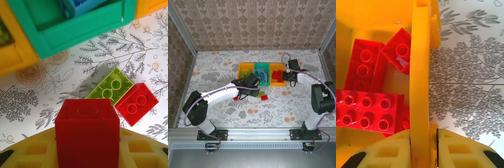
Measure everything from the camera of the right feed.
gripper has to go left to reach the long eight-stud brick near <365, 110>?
yes
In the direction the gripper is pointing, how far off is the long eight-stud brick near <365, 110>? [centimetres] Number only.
2.2
